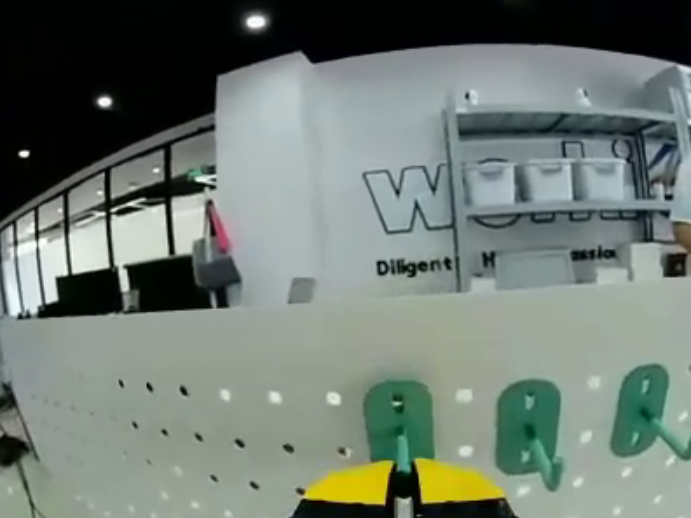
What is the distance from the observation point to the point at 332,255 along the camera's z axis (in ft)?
8.59

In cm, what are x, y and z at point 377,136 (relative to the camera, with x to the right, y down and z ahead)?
(20.8, -86.6, 250.6)

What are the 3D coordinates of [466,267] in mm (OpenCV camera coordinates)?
(662, 44, 1946)

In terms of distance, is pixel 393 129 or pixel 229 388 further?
pixel 393 129

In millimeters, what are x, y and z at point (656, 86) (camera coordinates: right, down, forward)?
(2157, -1350, 1735)

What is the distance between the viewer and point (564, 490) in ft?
0.38

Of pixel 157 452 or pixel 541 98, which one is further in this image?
pixel 541 98

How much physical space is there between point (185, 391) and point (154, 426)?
0.04 meters

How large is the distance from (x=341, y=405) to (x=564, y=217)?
8.410ft

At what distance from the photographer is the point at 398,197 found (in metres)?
2.49

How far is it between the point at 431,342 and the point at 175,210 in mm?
3863

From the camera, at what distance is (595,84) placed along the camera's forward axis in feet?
6.89

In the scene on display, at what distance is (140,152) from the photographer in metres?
3.60

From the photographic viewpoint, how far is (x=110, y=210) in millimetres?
3781

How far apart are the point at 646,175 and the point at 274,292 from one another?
2.84m

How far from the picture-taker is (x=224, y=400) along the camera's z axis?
15.2 cm

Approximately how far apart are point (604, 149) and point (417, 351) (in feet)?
9.28

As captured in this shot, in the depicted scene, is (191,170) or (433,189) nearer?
(433,189)

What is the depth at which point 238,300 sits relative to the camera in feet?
8.44

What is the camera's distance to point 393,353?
0.13 meters

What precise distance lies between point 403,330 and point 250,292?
2527 mm

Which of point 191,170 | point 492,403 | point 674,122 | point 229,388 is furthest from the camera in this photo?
point 191,170

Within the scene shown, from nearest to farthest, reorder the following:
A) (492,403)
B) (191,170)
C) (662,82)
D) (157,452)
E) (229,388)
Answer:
(492,403)
(229,388)
(157,452)
(662,82)
(191,170)
